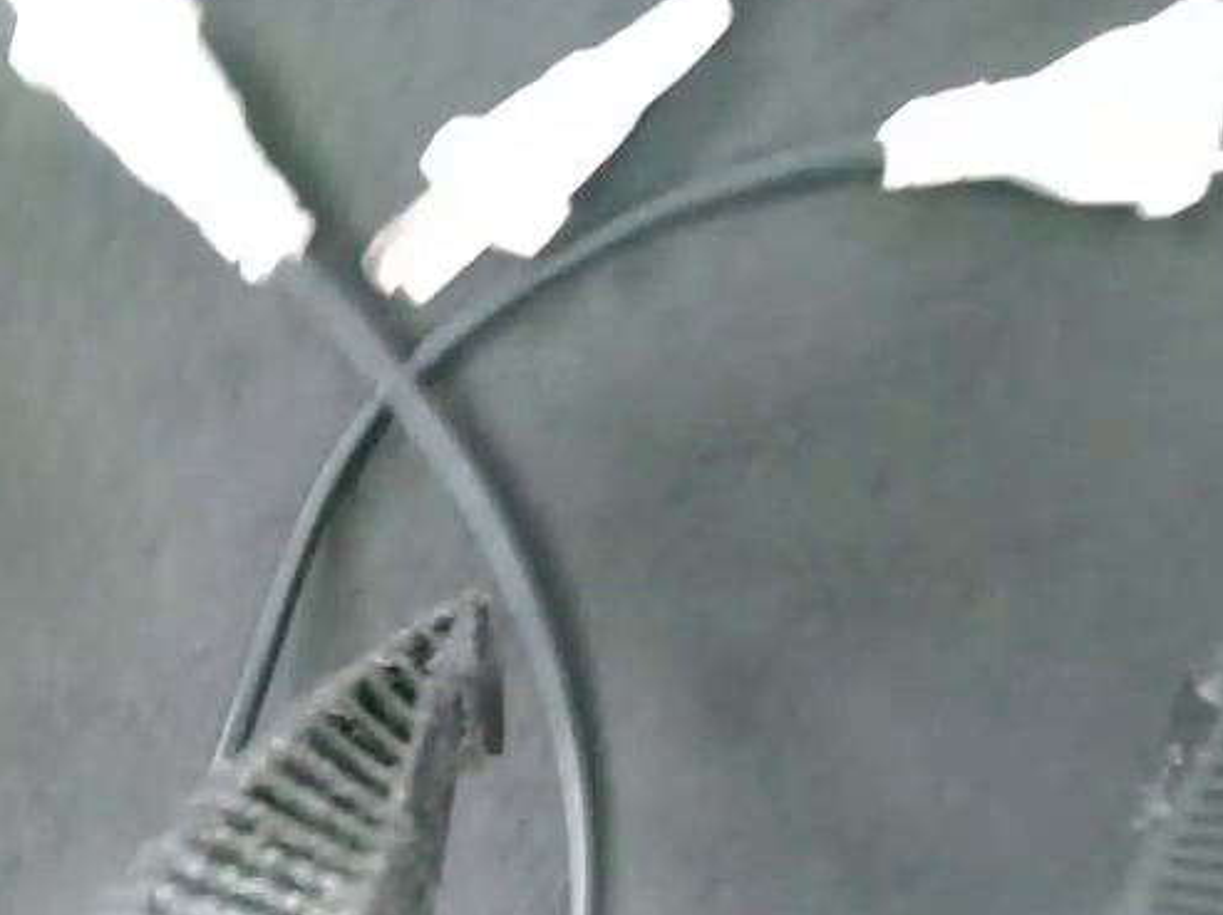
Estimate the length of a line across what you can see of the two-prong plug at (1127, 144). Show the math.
Actual span ≈ 2.6 cm
Endpoints: (1090, 41), (1155, 218)
Apparent span = sqrt((1155 - 1090)^2 + (218 - 41)^2) = 189 px
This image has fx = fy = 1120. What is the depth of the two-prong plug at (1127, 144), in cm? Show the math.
Distance = focal length * actual span / apparent span = 1120 * 2.6 / 189 = 15.4 cm
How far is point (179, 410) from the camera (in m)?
0.159
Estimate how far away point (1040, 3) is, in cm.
16.3
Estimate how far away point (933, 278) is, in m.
0.161
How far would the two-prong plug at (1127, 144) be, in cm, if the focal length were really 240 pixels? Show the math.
Distance = focal length * actual span / apparent span = 240 * 2.6 / 189 = 3.3 cm
